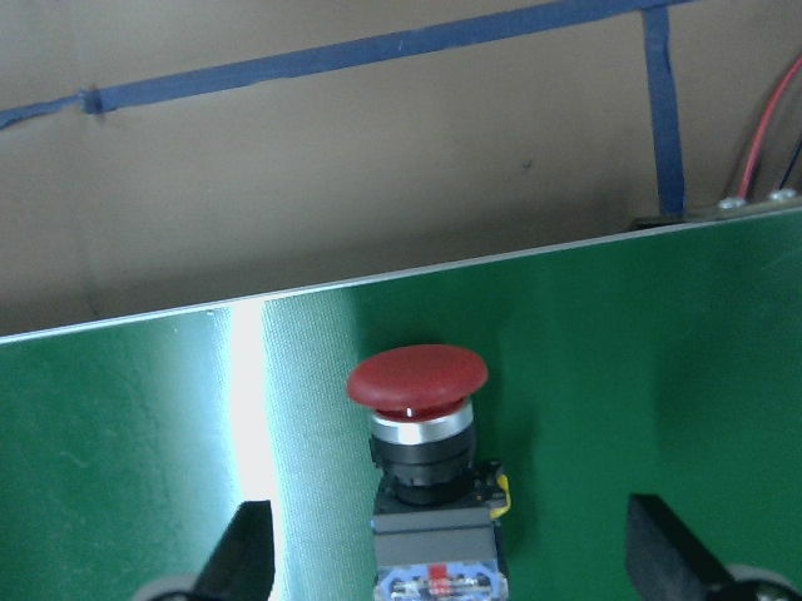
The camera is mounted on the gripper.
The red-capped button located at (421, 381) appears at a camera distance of 6.3 in.
